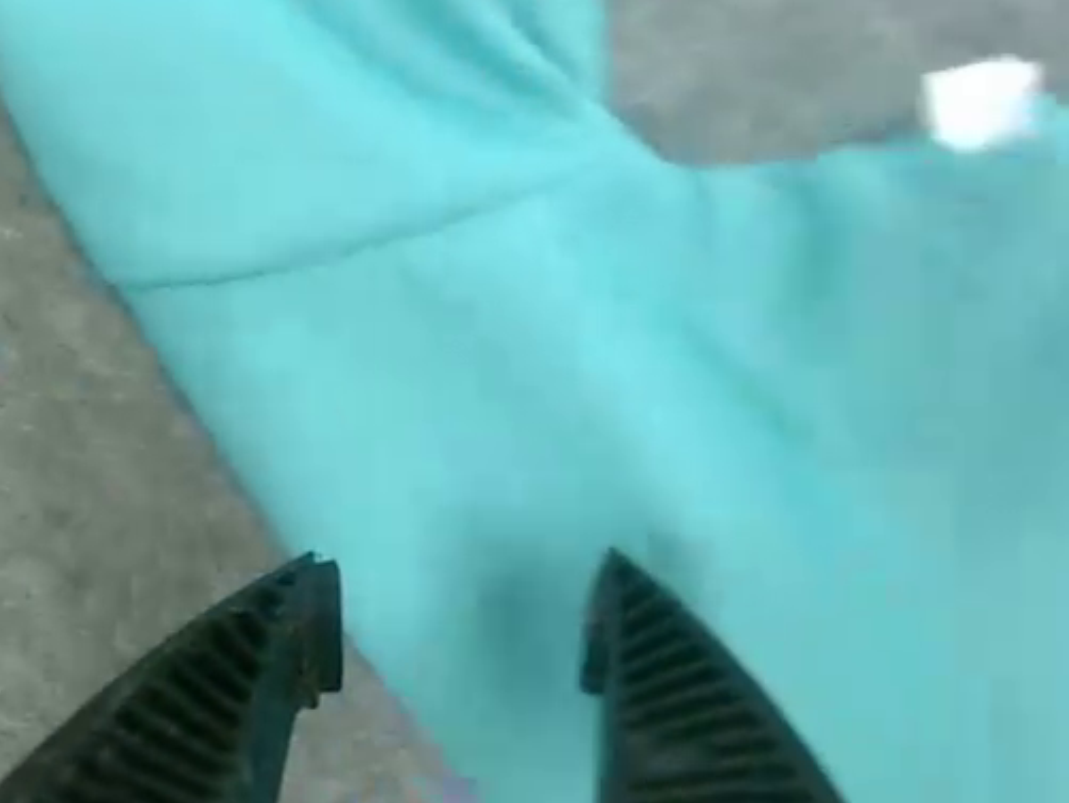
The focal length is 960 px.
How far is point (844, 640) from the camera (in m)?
0.188
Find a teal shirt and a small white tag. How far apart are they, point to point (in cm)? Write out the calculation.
Teal shirt: pixel (686, 343), depth ≈ 16.5 cm
Small white tag: pixel (984, 99), depth ≈ 14.5 cm
Gap in the image plane ≈ 5.2 cm
Depth gap = 16.5 - 14.5 = 2.0 cm
Straight-line distance = sqrt(gap in the image plane^2 + depth gap^2) = sqrt(5.2^2 + 2.0^2) = 5.6 cm
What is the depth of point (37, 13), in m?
0.142
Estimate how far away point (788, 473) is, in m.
0.175
